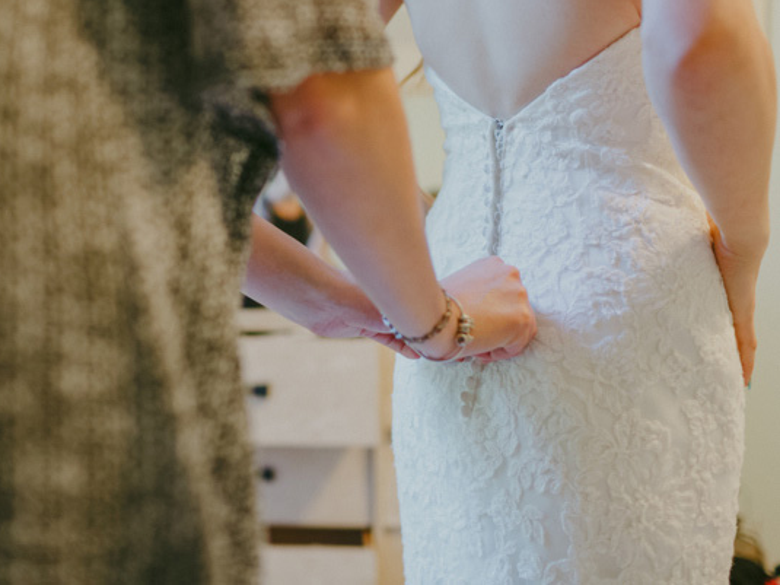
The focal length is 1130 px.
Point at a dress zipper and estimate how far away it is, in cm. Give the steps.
Location: (493, 250)
Edges: (467, 416), (502, 121)
Span in pixels = sqrt((502 - 467)**2 + (416 - 121)**2) = 297 px
Real span ~ 23.7 cm
Distance = focal length * real span / span in pixels = 1130 * 23.7 / 297 = 90.2 cm
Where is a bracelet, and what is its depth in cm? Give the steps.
Location: (429, 333)
Edges: (394, 336), (459, 310)
Span in pixels = sqrt((459 - 394)**2 + (336 - 310)**2) = 70 px
Real span ~ 4.9 cm
Distance = focal length * real span / span in pixels = 1130 * 4.9 / 70 = 79.1 cm
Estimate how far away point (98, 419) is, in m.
0.561
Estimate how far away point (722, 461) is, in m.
0.861
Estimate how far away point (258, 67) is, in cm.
56.7
